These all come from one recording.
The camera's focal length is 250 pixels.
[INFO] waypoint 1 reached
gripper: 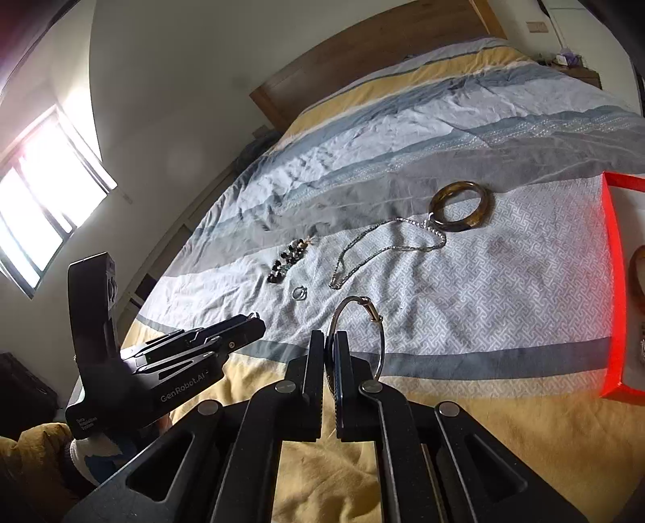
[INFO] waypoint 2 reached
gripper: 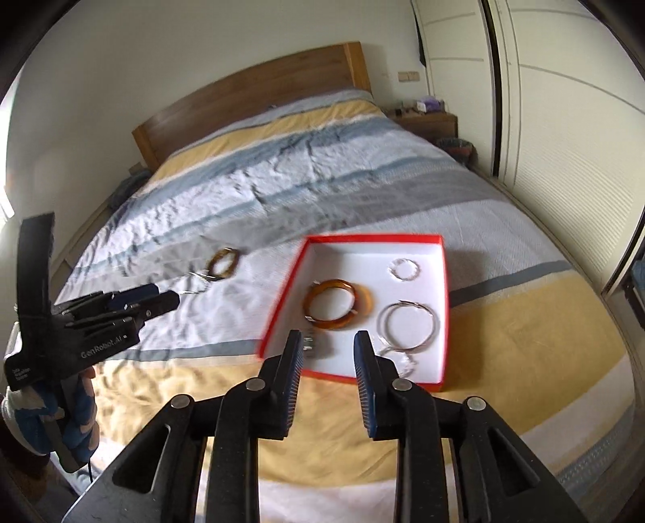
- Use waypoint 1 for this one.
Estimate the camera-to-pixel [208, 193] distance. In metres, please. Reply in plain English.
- It's roughly 1.676 meters from the lens.
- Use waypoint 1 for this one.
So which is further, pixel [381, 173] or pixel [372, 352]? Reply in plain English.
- Pixel [381, 173] is deeper.
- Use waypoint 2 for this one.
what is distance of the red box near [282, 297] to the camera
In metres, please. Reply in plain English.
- Estimated at 0.320 meters.
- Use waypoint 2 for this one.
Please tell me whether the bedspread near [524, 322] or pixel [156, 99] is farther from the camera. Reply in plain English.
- Pixel [156, 99].
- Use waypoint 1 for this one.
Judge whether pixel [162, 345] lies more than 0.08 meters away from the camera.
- yes
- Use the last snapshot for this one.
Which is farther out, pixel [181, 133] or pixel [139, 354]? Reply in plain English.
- Pixel [181, 133] is the more distant one.
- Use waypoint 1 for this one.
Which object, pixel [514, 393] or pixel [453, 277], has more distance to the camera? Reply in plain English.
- Pixel [453, 277] is more distant.
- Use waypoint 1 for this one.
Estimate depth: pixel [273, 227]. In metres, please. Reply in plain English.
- I'd estimate 0.526 meters.
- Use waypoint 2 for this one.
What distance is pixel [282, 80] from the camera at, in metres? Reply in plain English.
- Roughly 1.291 meters.
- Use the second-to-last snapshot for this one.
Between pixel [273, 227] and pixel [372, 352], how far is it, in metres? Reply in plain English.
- Roughly 0.390 meters.
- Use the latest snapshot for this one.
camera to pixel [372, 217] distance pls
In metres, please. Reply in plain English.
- Pixel [372, 217] sits about 0.431 meters away.
